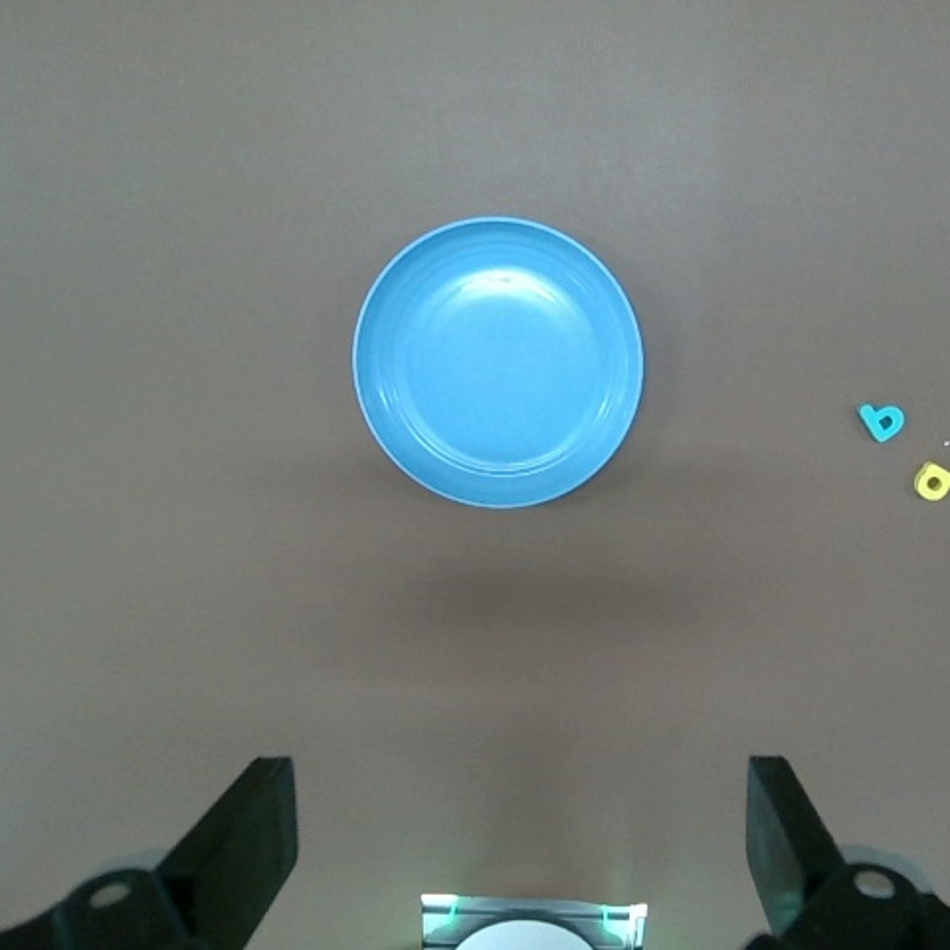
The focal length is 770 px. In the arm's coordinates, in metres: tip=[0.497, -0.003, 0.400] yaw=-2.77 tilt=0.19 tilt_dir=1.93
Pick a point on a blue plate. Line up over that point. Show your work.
Blue plate: at (497, 361)
Where the gripper would land: (558, 414)
Error right in the image ≈ -0.042 m
Error up in the image ≈ 0.039 m
Image right, in the arm's axes = (cos(yaw), sin(yaw)) = (cos(-2.77), sin(-2.77)) = (-0.932, -0.363)
Image up, in the arm's axes = (-sin(yaw), cos(yaw)) = (0.363, -0.932)
Move = error right × image right + error up × image up = -0.042 × (-0.932, -0.363) + 0.039 × (0.363, -0.932) = (0.053, -0.021) m
New position = tip + move = (0.497, -0.003) + (0.053, -0.021) = (0.550, -0.024) m
Length of the move = √(0.053² + (-0.021)²) = 0.057 m
Lined up already (within 0.02 m)? 0.057 ≥ 0.02, so no
